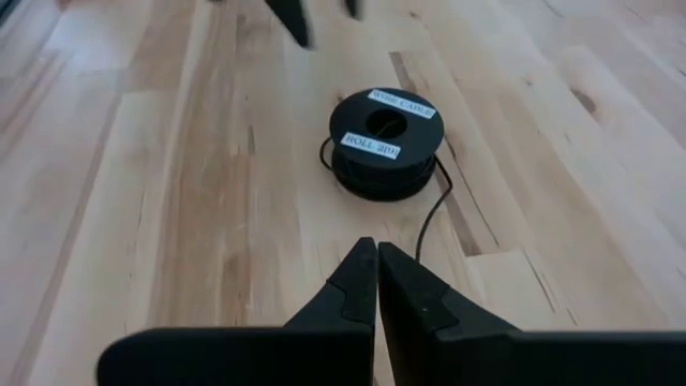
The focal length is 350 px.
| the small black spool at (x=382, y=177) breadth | 5.9 centimetres |
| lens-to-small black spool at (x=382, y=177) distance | 19.4 centimetres |
